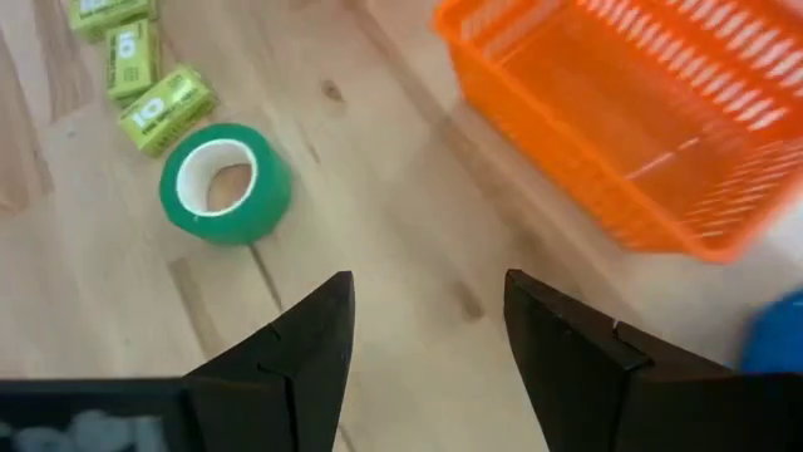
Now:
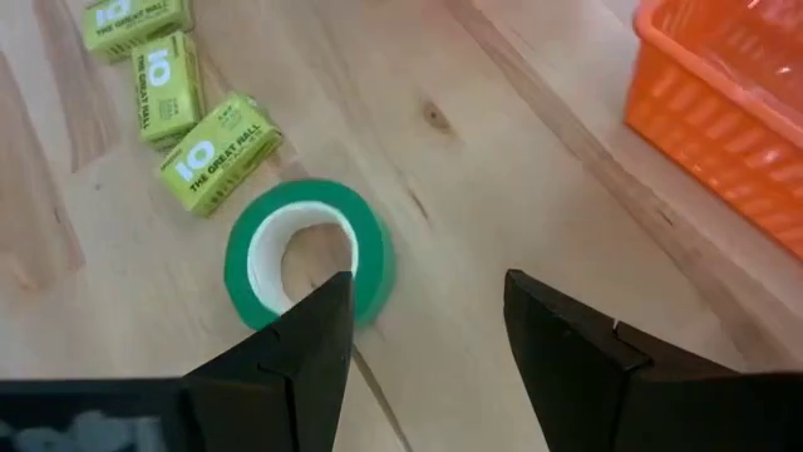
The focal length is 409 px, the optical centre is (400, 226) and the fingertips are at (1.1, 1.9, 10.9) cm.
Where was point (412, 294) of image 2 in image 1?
[302, 214]
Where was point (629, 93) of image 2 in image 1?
[455, 75]
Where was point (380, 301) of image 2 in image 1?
[277, 217]
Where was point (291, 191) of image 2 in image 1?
[213, 131]
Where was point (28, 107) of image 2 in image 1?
[19, 74]
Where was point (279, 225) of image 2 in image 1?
[204, 156]
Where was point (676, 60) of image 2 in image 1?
[474, 57]
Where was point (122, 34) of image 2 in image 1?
[100, 19]
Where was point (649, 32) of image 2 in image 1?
[447, 32]
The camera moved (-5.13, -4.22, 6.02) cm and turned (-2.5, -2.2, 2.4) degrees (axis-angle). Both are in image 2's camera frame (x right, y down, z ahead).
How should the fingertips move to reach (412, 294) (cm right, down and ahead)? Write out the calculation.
Same point in image 1: (302, 214)
Lens distortion: small
Without the rotation = (302, 214) rotated by (2.5, 2.2, -2.4) degrees = (317, 200)
Shift in x = 317 - 412 = -95 px
Pixels from centre = 317 - 400 = -83 px
Depth = (focal length * move right - pixels from centre * move ahead) / shift = (409 * (-5.13) - (-83) * 6.02) / (-95) = (-2098.17 - (-499.66)) / (-95) = -1598.51 / (-95) = 16.8 cm
Right of the camera = (x - centre x) * depth / focal length = (412 - 400) * 16.8 / 409 = 0.5 cm
Down from the camera = (y - centre y) * depth / focal length = (294 - 226) * 16.8 / 409 = 2.8 cm
Offset = (right, down, depth) - fingertips = (0.5, 2.8, 16.8) - (1.1, 1.9, 10.9) = (-0.6, 0.9, 5.9) cm
Between the fingers? no
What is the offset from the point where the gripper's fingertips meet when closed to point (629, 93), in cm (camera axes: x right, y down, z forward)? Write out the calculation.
Same point in image 1: (455, 75)
Lens distortion: small
Without the rotation = (455, 75) rotated by (2.5, 2.2, -2.4) degrees = (465, 51)
Shift in x = 465 - 629 = -164 px
Pixels from centre = 465 - 400 = 65 px
Depth = (focal length * move right - pixels from centre * move ahead) / shift = (409 * (-5.13) - 65 * 6.02) / (-164) = (-2098.17 - 391.3) / (-164) = -2489.47 / (-164) = 15.2 cm
Right of the camera = (x - centre x) * depth / focal length = (629 - 400) * 15.2 / 409 = 8.5 cm
Down from the camera = (y - centre y) * depth / focal length = (93 - 226) * 15.2 / 409 = -4.9 cm
Offset = (right, down, depth) - fingertips = (8.5, -4.9, 15.2) - (1.1, 1.9, 10.9) = (7.4, -6.8, 4.3) cm
Between the fingers? no
